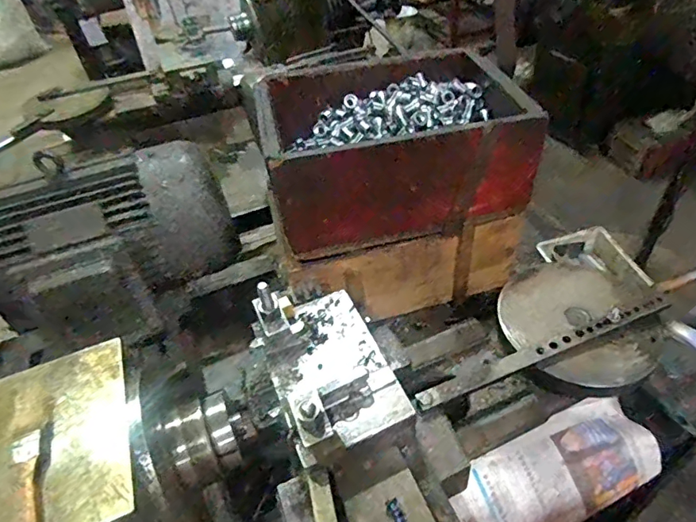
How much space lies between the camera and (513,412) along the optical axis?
0.526 meters

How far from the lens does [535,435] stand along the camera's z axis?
22.81 inches

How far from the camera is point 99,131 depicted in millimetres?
1251

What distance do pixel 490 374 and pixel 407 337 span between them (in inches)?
9.95

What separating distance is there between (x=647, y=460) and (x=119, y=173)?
747mm

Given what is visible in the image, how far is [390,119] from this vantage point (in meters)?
0.674

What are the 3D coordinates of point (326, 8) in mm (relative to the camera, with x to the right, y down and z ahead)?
(-50, -630, 1209)

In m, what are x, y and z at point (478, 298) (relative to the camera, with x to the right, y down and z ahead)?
(0.213, 0.061, 0.773)

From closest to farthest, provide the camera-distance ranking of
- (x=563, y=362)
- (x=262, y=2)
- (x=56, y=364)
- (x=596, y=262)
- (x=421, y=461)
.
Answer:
(x=56, y=364), (x=421, y=461), (x=563, y=362), (x=596, y=262), (x=262, y=2)

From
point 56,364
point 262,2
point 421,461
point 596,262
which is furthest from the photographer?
point 262,2

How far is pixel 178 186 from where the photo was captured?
62.7cm

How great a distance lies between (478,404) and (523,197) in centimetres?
29.7

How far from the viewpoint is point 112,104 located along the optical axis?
122.7 cm

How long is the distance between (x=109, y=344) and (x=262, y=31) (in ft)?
3.268

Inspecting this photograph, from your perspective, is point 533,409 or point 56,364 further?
point 533,409

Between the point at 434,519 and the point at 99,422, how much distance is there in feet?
0.940

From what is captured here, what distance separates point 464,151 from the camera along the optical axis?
1.948ft

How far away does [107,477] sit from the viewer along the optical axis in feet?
1.114

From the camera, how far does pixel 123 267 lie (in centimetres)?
57.9

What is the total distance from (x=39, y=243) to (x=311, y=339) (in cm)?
35.5

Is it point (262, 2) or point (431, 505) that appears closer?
point (431, 505)

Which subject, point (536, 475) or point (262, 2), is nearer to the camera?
point (536, 475)

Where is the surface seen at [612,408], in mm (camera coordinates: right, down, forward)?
(345, 193, 607)
